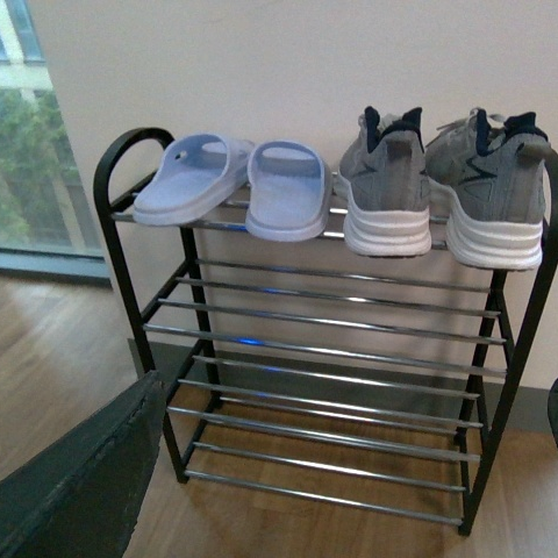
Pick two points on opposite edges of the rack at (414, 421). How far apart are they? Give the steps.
True span ≈ 47.8 cm
Edges: (129, 320), (532, 344)
Apparent span = sqrt((532 - 129)^2 + (344 - 320)^2) = 404 px
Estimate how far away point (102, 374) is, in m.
1.07
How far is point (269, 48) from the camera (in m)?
0.56
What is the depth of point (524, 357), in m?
0.46
